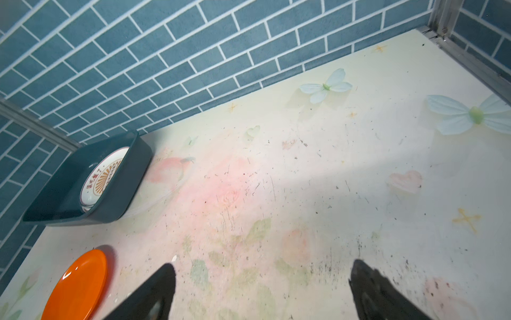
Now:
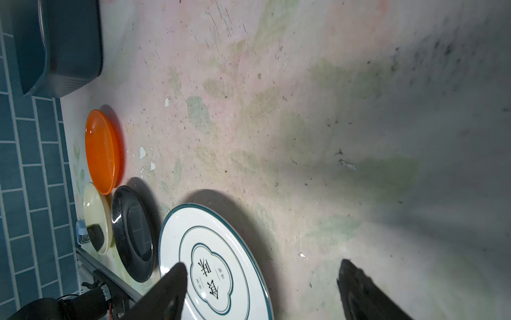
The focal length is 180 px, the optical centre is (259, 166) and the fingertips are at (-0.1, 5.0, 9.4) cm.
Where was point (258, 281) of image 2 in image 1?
out of view
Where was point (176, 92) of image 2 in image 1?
[185, 253]
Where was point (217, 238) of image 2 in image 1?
out of view
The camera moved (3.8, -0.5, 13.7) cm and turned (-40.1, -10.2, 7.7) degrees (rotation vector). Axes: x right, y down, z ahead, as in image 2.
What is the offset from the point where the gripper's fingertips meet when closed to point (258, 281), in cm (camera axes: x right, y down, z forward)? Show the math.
Same point in image 1: out of view, so can't triangulate
Depth by eye: about 15.8 cm
Right of the camera: about -0.1 cm
Down from the camera: about 9.4 cm
Offset = (right, down, depth) - fingertips = (-0.1, 9.4, 15.8) - (-0.1, 5.0, 9.4) = (0.0, 4.4, 6.4) cm
Between the fingers? no
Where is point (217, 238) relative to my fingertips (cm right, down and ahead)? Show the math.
Same point in image 1: out of view, so can't triangulate
Depth by eye: about 19.8 cm
Right of the camera: about -4.6 cm
Down from the camera: about 7.4 cm
Offset = (right, down, depth) - fingertips = (-4.6, 7.4, 19.8) - (-0.1, 5.0, 9.4) = (-4.5, 2.4, 10.4) cm
Between the fingers? no
